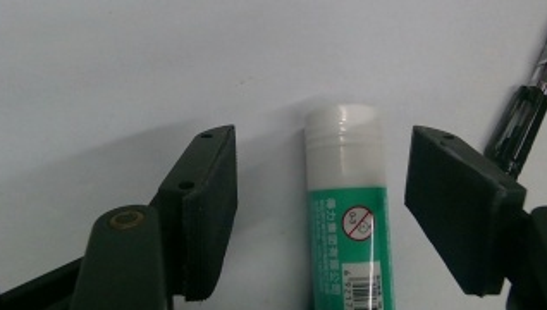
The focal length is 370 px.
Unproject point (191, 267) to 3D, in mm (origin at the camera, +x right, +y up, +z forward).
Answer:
(-16, -22, 73)

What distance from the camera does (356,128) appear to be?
11.3 centimetres

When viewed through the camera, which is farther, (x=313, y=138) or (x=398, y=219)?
(x=398, y=219)

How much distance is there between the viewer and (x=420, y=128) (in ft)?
0.334

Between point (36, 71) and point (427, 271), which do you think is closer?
point (36, 71)

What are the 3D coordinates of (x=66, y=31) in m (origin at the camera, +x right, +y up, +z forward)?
(-0.062, 0.037, 0.114)

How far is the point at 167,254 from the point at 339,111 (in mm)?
66

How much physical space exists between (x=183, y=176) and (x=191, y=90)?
0.171ft

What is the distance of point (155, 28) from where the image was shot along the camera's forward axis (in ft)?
0.399

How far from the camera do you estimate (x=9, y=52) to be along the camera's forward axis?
0.108 metres

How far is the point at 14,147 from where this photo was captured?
4.16 inches

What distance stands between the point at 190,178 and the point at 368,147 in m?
0.058

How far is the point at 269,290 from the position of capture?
0.120 metres

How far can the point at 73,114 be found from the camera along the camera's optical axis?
0.364 ft

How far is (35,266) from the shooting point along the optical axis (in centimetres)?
10.3

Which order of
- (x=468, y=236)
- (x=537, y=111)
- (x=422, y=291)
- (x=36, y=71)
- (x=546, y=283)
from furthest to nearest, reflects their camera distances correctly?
(x=537, y=111) → (x=422, y=291) → (x=36, y=71) → (x=468, y=236) → (x=546, y=283)

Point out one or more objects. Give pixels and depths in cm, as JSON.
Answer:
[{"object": "smooth cylindrical glue stick", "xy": [350, 229], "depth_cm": 10.7}]

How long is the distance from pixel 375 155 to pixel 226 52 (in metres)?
0.061
